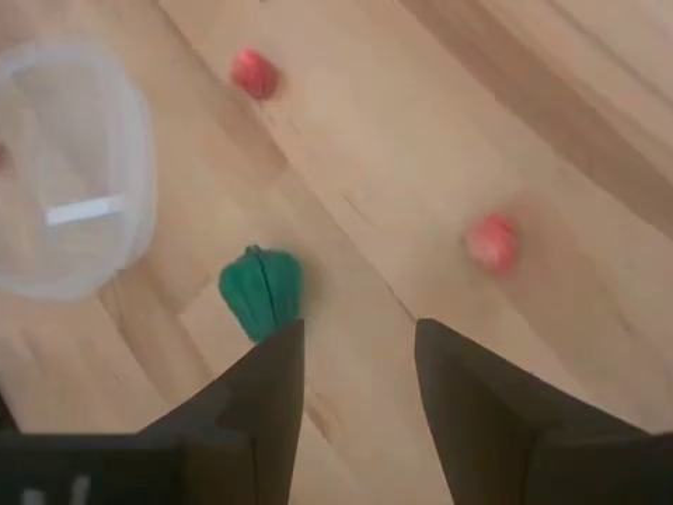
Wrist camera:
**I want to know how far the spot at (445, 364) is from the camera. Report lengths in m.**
0.086

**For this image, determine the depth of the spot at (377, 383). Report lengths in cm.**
26.7

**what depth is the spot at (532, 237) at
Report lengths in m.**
0.238

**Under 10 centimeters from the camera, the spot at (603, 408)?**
no

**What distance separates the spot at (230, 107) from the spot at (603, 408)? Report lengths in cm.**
27.8

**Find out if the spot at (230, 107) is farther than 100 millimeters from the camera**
yes

